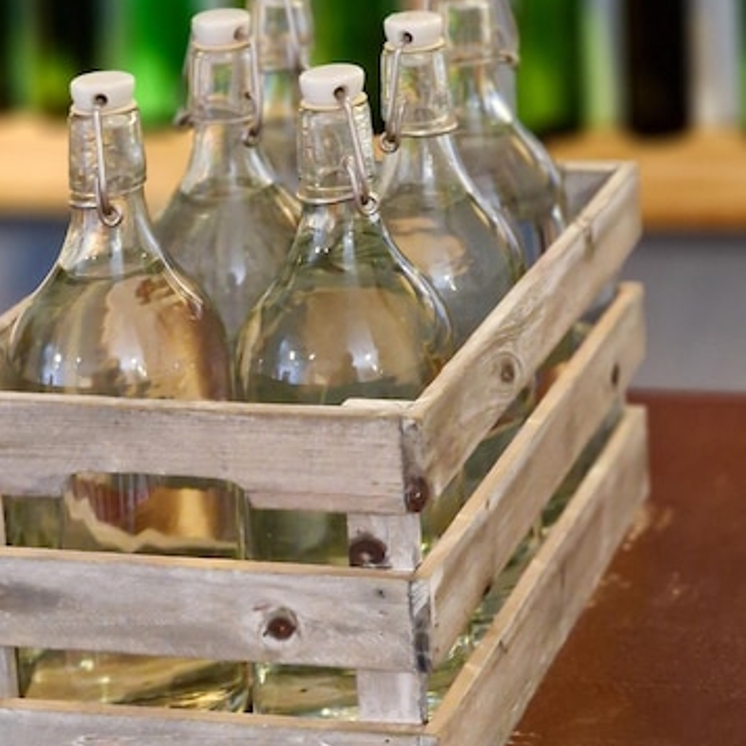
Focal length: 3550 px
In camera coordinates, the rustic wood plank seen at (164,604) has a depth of 1.6 m.
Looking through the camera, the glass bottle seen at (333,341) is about 1.6 m away.
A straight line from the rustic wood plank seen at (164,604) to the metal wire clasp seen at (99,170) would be 0.2 m long.
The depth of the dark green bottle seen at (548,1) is 3.5 m.
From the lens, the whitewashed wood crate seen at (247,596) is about 1.6 m away.
